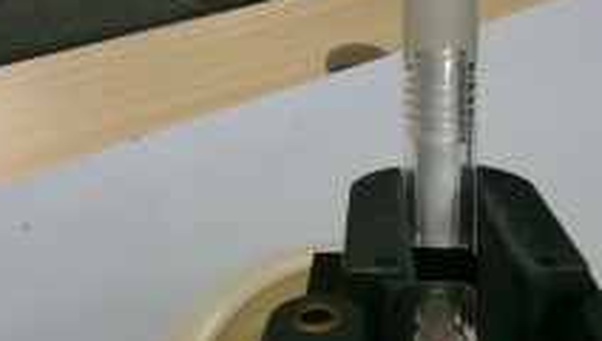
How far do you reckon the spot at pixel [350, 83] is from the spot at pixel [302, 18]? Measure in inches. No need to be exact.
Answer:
4 inches
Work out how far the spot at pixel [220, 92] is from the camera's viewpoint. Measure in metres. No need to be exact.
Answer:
0.36 metres
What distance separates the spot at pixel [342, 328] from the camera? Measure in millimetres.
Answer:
69 millimetres
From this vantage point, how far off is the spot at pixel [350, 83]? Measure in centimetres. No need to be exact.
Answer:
34 centimetres
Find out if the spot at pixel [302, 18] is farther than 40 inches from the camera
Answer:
no
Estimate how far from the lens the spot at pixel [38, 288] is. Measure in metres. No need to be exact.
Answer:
0.24 metres
